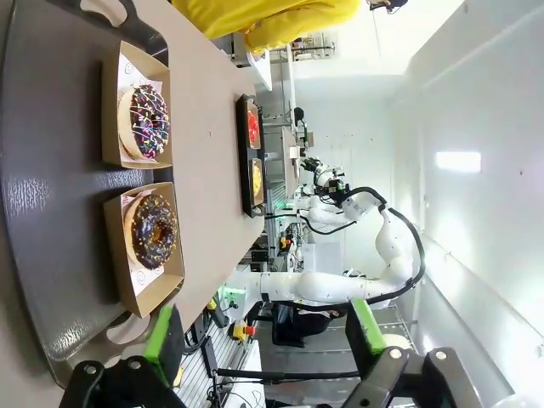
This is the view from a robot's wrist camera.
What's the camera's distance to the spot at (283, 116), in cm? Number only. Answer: 443.7
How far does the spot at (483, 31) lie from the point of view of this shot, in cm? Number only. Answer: 198.4
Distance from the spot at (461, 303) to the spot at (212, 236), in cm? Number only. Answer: 319.0
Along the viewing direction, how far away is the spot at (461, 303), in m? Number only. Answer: 2.779
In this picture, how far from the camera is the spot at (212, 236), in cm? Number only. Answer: 66.2
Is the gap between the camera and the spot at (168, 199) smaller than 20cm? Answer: no
